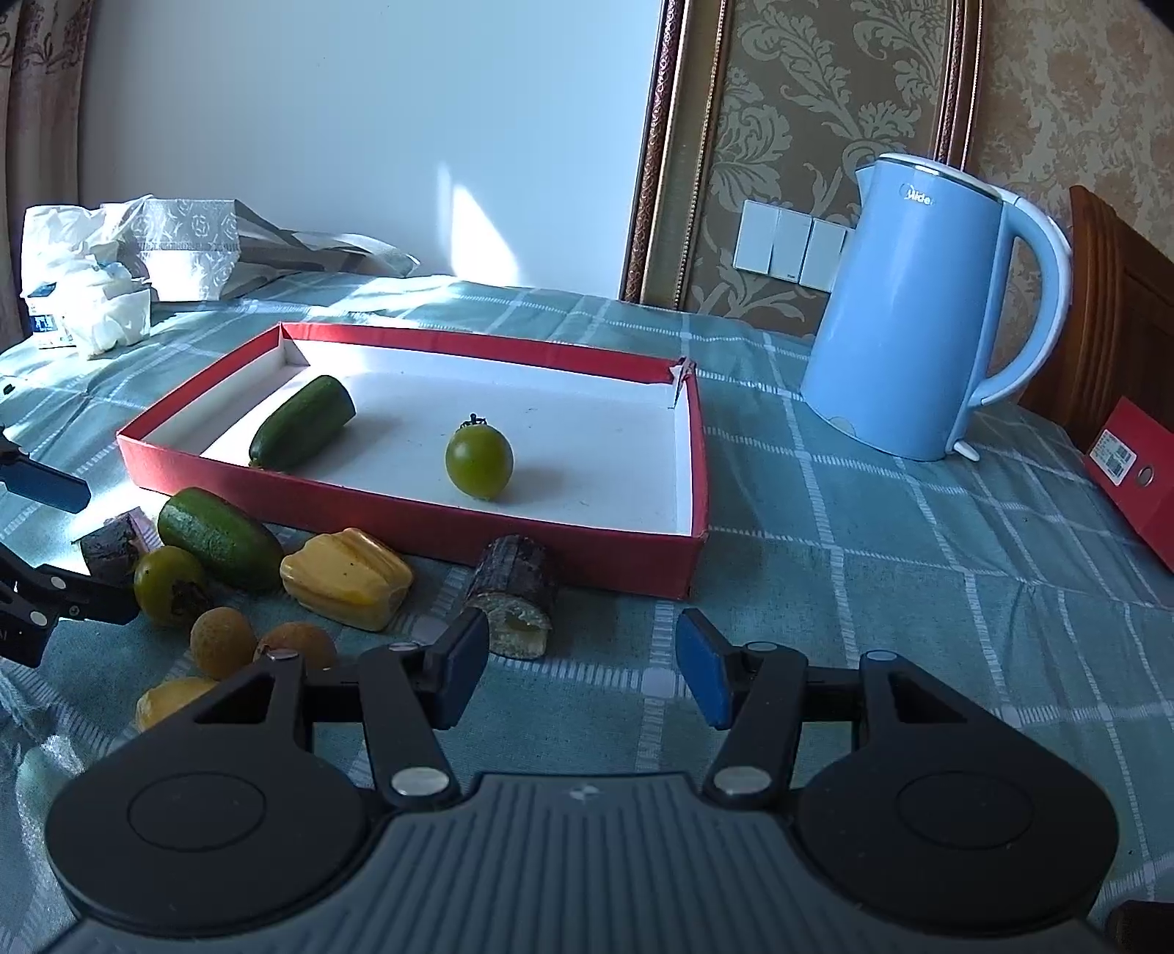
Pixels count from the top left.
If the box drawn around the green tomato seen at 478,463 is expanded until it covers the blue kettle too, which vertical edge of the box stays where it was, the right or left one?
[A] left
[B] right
[A] left
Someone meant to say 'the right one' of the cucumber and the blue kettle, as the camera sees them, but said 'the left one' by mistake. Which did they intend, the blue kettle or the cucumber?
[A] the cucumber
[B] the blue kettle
[B] the blue kettle
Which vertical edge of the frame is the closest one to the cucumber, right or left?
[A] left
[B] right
[A] left
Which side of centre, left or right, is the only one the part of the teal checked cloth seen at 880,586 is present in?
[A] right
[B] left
[A] right
